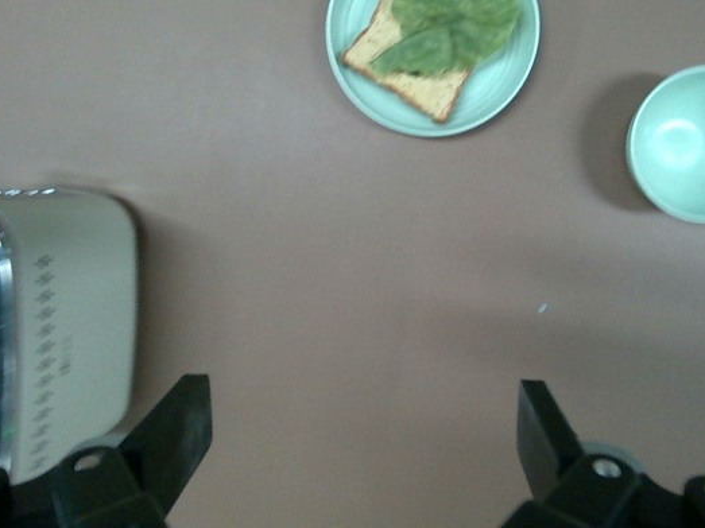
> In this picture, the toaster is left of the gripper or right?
Left.
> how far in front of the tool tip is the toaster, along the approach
23.3cm.
